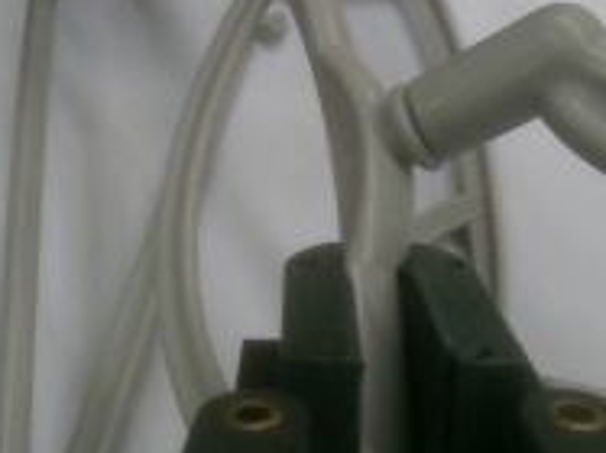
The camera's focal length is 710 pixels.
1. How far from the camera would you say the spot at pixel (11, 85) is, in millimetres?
Looks like 225 millimetres.
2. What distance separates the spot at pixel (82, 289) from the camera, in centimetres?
The depth is 19.3 centimetres.
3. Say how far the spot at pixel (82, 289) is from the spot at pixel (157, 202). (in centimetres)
Looks like 3.4 centimetres.
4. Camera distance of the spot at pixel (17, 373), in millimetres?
Looks like 179 millimetres.
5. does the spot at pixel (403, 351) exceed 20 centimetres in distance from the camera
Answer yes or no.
No
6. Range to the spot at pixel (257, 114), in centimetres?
Roughly 23.0 centimetres.
